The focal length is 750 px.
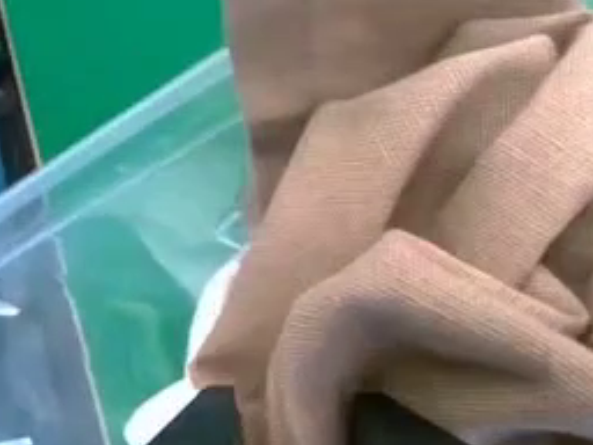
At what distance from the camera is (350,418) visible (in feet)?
0.334

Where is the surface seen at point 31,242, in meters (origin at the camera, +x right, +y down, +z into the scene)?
(-0.062, 0.005, 0.168)

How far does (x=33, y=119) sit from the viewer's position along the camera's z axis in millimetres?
350

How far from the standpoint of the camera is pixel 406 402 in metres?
0.100

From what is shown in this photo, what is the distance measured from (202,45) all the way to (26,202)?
0.165 metres

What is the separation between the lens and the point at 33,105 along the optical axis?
35.1 centimetres

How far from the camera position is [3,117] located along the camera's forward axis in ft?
1.198

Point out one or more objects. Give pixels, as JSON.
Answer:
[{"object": "tan-brown towel", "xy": [587, 216]}]

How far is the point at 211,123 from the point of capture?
0.506 ft

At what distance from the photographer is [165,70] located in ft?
1.040

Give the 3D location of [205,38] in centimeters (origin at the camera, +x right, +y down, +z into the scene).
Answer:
(-3.8, -7.5, 31.1)

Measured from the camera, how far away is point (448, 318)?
91mm
